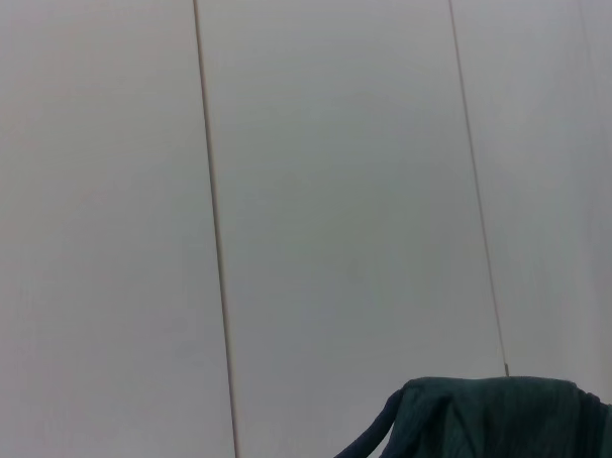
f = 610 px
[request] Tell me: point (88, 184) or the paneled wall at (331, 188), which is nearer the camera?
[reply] point (88, 184)
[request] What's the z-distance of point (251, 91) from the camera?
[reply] about 55.0 cm
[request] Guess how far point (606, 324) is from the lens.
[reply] about 91.6 cm
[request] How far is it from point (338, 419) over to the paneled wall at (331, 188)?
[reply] about 21.5 cm
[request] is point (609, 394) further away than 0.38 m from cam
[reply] yep
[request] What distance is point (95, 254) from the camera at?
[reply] about 43.2 cm
